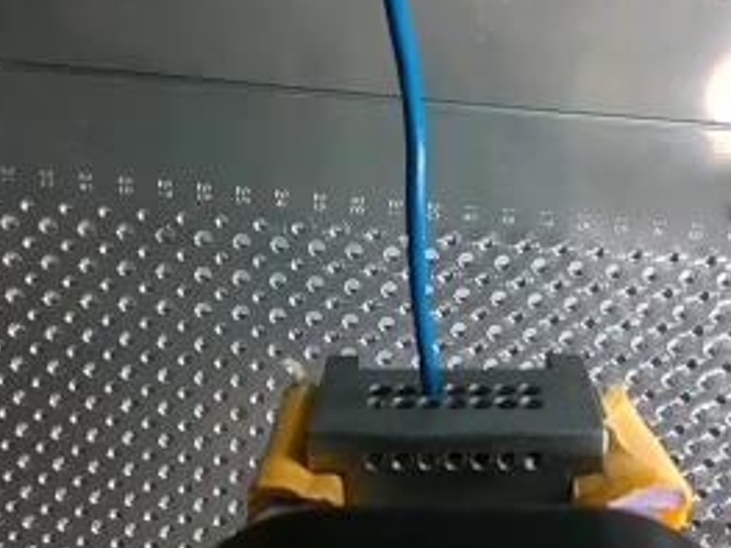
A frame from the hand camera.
[INFO] the surface at 282,307 depth (centimetres): 46.1
[INFO] depth reading for the surface at 65,115 (centimetres): 44.2
[INFO] the surface at 440,232 depth estimate (centimetres): 44.3
[INFO] the surface at 710,184 to the surface at 485,154 dist (centimetres): 11.8
[INFO] measured depth of the surface at 485,154 (centimetres): 42.9
[INFO] 3D distance between the surface at 65,115 and the surface at 43,410 (centimetres): 16.6
